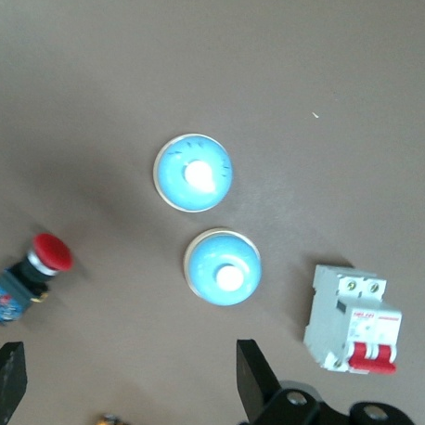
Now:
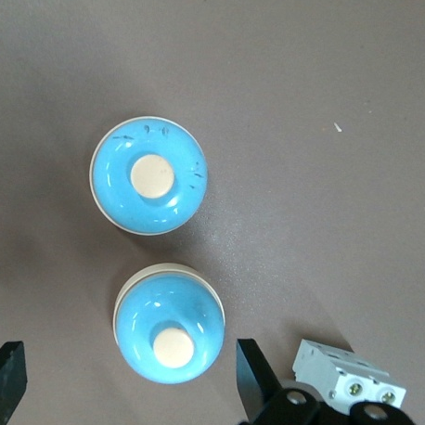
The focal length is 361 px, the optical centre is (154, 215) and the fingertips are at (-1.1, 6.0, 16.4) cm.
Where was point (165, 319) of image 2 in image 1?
[220, 263]
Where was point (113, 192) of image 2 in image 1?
[175, 188]
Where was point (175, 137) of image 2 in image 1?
[208, 146]
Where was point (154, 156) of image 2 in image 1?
[197, 161]
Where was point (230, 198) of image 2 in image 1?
[249, 177]
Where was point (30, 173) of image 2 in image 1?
[113, 185]
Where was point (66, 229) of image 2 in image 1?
[144, 218]
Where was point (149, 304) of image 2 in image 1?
[208, 256]
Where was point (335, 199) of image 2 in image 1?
[322, 164]
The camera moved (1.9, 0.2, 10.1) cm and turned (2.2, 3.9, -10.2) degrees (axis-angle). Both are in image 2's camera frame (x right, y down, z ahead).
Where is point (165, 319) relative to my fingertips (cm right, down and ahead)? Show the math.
In image 1: (220, 263)
Lens distortion: small
With the camera's turn undone = (220, 263) rotated by (-2.2, -3.9, 10.2) degrees = (185, 285)
Shift in y = 285 − 319 = -34 px
Pixels from centre = 285 − 215 = 70 px
Depth = (focal length × move down − pixels from centre × move ahead) ÷ shift = (361 × 0.2 − 70 × 10.1) ÷ (-34) = (72.2 − 707) ÷ (-34) = -634.8 ÷ (-34) = 18.7 cm
Right of the camera = (x − centre x) × depth ÷ focal length = (165 − 154) × 18.7 ÷ 361 = 0.6 cm
Down from the camera = (y − centre y) × depth ÷ focal length = (319 − 215) × 18.7 ÷ 361 = 5.4 cm
From the fingertips = (right, down, depth) − fingertips = (0.6, 5.4, 18.7) − (-1.1, 6.0, 16.4) = (1.7, -0.6, 2.3) cm
Between the fingers? no
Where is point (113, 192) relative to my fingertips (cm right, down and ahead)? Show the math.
In image 1: (175, 188)
Lens distortion: small
With the camera's turn undone = (175, 188) rotated by (-2.2, -3.9, 10.2) degrees = (154, 204)
Shift in x = 154 − 113 = 41 px
Pixels from centre = 154 − 154 = 0 px
Depth = (focal length × move right − pixels from centre × move ahead) ÷ shift = (361 × 1.9 − 0 × 10.1) ÷ 41 = (685.9 − 0) ÷ 41 = 685.9 ÷ 41 = 16.7 cm
Right of the camera = (x − centre x) × depth ÷ focal length = (113 − 154) × 16.7 ÷ 361 = -1.9 cm
Down from the camera = (y − centre y) × depth ÷ focal length = (192 − 215) × 16.7 ÷ 361 = -1.1 cm
From the fingertips = (right, down, depth) − fingertips = (-1.9, -1.1, 16.7) − (-1.1, 6.0, 16.4) = (-0.8, -7.1, 0.3) cm
Between the fingers? no
